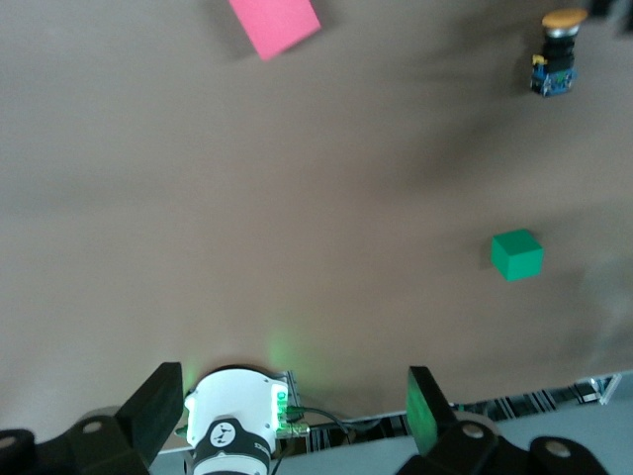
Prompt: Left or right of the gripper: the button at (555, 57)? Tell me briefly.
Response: The answer is right.

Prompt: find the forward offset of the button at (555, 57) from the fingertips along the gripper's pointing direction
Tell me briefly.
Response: About 259 millimetres.

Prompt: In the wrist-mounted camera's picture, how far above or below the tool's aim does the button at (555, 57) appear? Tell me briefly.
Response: 235 millimetres up in the tool frame.

